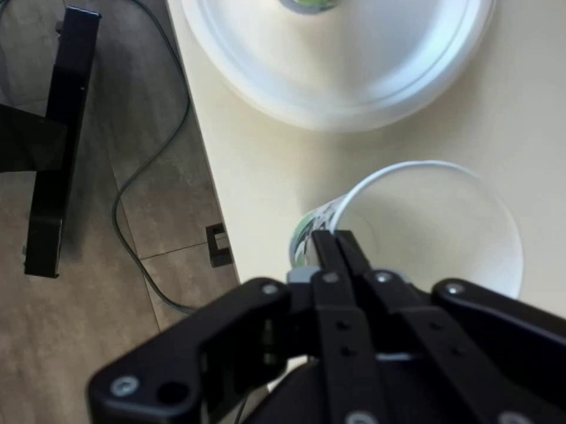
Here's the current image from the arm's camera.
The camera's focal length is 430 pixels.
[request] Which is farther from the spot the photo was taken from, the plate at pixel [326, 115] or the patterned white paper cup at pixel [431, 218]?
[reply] the plate
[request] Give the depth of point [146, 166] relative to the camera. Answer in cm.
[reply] 111.3 cm
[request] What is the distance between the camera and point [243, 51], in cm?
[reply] 29.8 cm
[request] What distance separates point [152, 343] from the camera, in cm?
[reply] 9.6 cm
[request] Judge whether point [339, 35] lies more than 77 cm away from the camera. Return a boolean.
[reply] false
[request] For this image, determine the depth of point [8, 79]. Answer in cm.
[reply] 102.7 cm
